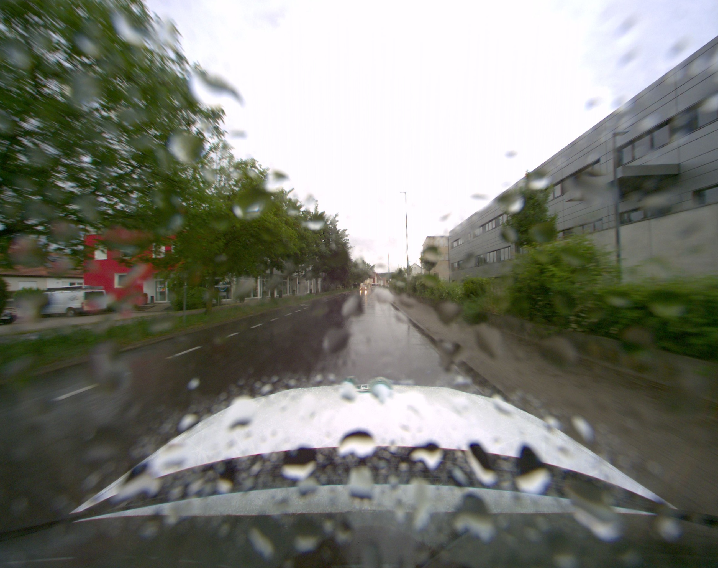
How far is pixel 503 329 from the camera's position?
7.52 metres

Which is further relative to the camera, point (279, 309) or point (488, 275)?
point (279, 309)

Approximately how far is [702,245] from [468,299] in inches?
360

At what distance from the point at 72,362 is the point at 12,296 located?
7.29 m

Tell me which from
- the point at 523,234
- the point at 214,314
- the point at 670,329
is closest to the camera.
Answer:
the point at 670,329

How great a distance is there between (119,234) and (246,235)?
549 cm

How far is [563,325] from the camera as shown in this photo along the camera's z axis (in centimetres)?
512

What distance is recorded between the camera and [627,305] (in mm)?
3857

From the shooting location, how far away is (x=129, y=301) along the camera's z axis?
26.3 m

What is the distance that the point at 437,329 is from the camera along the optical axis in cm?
826

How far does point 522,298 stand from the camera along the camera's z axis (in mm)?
6082

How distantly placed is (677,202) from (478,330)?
1482cm

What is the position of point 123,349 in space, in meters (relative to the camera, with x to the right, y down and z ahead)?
(-5.69, 1.56, 6.36)

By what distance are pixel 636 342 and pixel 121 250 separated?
1184cm

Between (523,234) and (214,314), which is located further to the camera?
(214,314)

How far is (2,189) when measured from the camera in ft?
16.3

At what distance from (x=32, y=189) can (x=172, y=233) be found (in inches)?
134

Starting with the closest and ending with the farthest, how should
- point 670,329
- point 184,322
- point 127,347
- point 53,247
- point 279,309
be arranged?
point 670,329
point 127,347
point 53,247
point 184,322
point 279,309

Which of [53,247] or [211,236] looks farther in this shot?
[211,236]

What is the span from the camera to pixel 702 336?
2.98 metres

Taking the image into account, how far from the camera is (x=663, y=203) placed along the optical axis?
1430 centimetres

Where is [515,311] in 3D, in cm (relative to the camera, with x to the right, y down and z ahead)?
(391, 73, 696)

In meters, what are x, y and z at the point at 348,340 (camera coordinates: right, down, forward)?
(-0.43, 1.57, 7.42)
